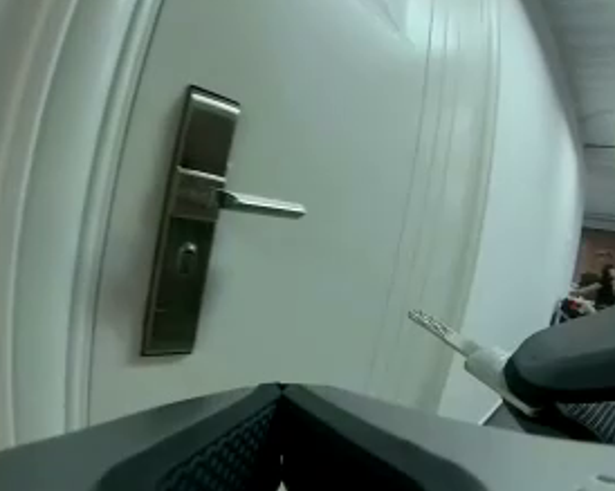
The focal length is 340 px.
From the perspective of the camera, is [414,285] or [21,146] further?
[414,285]

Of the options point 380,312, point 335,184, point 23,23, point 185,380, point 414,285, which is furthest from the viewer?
point 414,285

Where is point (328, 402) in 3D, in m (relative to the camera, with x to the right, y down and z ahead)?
(0.007, 0.046, 0.095)

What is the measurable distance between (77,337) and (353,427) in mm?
352

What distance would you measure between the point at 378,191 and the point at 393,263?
0.169 m

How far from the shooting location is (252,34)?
390 mm

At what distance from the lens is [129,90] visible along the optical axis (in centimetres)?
30.5

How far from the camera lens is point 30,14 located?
21.7 cm

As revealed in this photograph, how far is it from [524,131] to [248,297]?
1479 mm

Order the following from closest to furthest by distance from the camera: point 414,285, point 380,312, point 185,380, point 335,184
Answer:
point 185,380 < point 335,184 < point 380,312 < point 414,285

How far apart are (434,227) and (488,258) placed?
1.771 ft

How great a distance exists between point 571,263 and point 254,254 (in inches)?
170.80

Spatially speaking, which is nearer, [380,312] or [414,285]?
[380,312]

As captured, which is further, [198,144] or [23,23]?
[198,144]

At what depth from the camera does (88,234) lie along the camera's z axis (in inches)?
12.03

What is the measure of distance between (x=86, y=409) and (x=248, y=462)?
37.0 cm

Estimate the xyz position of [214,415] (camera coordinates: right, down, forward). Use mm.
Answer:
(-24, 46, 84)

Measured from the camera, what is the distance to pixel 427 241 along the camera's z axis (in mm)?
796

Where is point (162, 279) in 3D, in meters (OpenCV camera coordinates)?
(-0.165, 0.040, 0.366)

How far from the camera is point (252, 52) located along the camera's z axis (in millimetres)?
396

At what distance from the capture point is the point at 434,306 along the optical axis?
2.915 ft

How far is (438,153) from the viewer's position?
2.520 feet

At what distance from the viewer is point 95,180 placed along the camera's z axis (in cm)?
30.0
